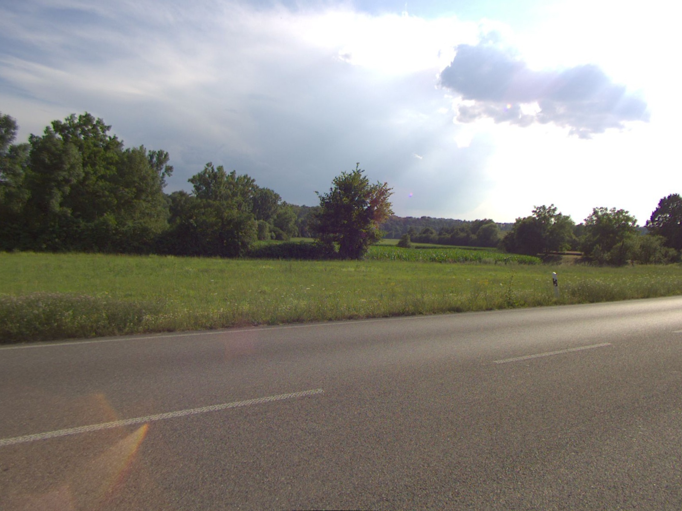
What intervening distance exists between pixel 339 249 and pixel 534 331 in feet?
111

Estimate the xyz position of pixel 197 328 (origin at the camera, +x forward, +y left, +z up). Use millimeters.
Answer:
(7684, 2641, -1297)

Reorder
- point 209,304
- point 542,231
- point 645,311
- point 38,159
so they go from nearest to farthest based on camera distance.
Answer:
point 209,304, point 645,311, point 38,159, point 542,231

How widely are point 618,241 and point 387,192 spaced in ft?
132

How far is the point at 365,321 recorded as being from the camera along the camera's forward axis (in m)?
8.91

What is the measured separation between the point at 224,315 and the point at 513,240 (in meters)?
79.6

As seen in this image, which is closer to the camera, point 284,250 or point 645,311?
point 645,311

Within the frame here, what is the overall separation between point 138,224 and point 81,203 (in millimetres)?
5466

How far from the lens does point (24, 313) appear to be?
6.73 metres

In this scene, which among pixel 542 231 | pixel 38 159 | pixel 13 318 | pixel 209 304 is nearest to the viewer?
pixel 13 318

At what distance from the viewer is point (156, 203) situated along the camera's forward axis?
42417mm

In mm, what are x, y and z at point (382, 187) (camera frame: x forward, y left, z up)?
(42908, -4197, 6685)

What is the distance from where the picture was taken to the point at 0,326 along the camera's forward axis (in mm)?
6500

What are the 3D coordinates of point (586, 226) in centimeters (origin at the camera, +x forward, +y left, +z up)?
(7432, -4298, 492)

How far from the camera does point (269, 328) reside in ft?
26.5

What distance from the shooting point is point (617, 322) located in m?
9.91

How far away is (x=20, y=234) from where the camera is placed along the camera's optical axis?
33092mm

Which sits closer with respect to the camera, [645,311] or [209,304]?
[209,304]

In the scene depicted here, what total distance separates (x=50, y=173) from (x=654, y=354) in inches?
1612

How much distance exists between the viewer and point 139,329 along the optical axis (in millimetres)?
7476

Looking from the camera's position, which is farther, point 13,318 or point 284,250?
point 284,250

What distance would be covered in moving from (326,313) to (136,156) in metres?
36.7

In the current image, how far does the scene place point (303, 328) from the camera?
8077mm
